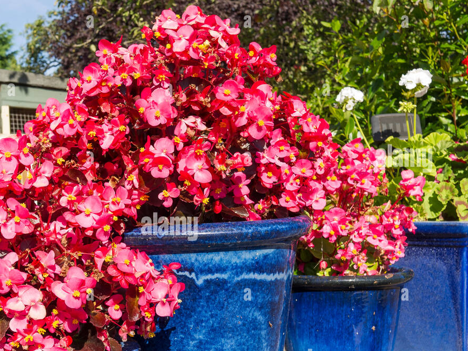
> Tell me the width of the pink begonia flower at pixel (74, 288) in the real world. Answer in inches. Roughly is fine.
Approx. 2 in
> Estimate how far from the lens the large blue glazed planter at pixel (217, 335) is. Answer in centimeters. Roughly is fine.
Approx. 152 cm
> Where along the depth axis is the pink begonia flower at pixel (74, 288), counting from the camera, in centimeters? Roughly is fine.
Approx. 134 cm
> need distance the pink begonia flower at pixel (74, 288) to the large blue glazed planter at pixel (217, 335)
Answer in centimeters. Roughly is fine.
Approx. 31 cm
